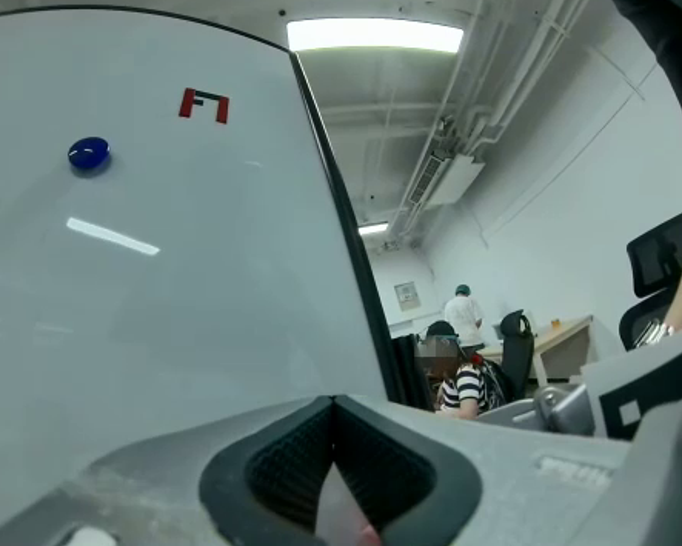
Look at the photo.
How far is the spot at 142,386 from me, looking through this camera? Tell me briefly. From the viewpoint of this photo, the spot at 142,386 is 8.4cm away.
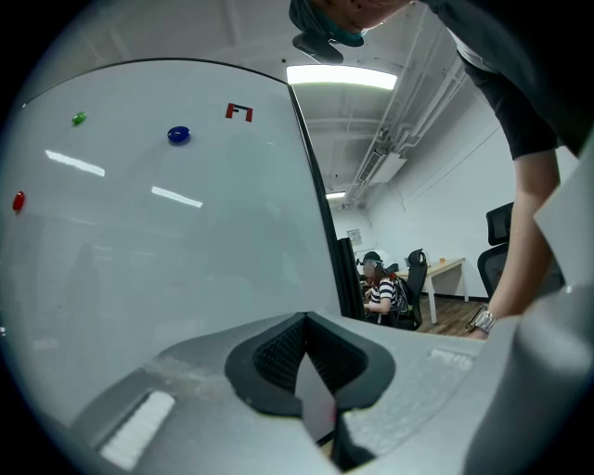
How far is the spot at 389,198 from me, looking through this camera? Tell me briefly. From the viewpoint of this photo, the spot at 389,198 is 327.0cm away.
